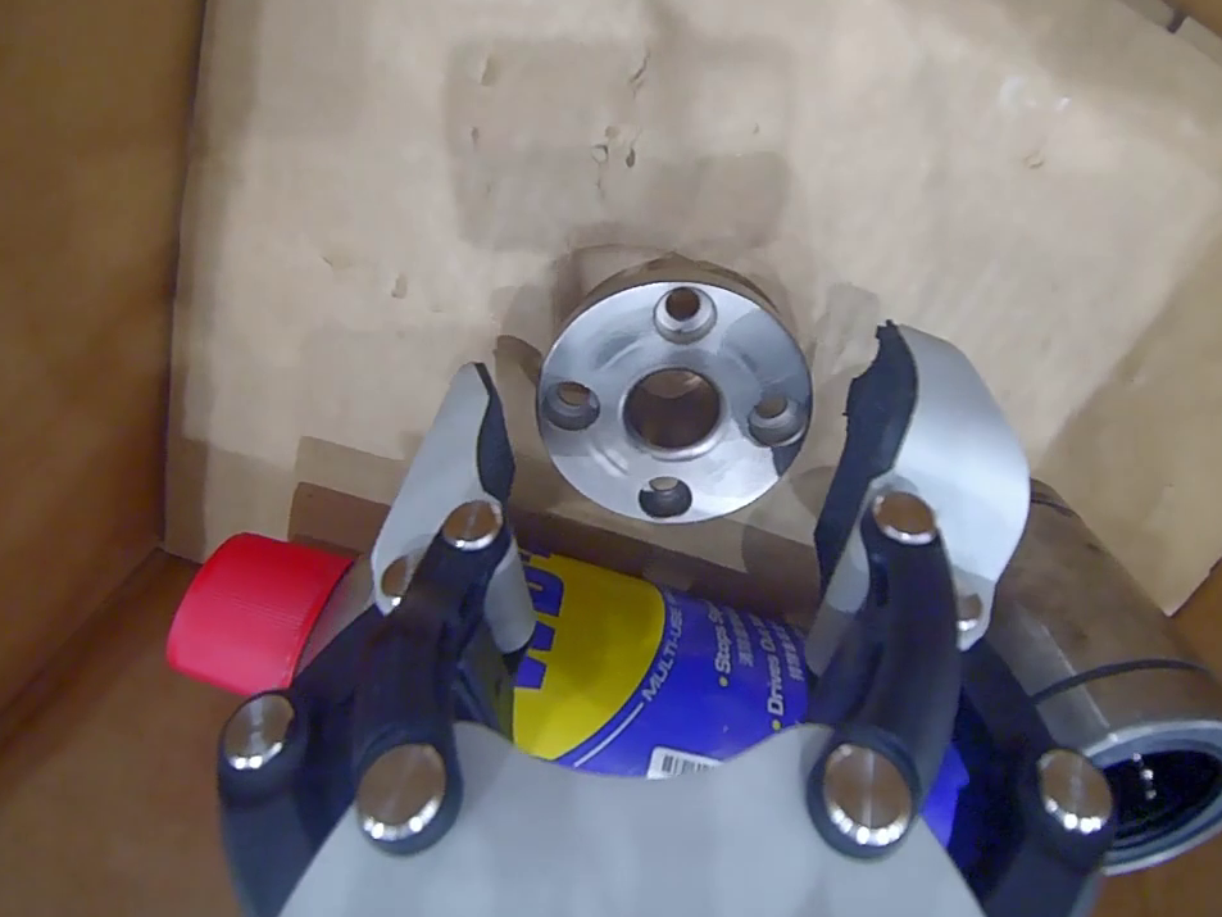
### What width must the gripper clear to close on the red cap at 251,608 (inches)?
Looks like 1.1 in.

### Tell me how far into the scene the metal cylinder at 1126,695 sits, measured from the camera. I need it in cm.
9.7 cm or so.

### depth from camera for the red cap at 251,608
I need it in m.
Close to 0.124 m.

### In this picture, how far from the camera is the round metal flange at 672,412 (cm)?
13.0 cm.

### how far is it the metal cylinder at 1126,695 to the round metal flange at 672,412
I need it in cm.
I'd say 9.6 cm.

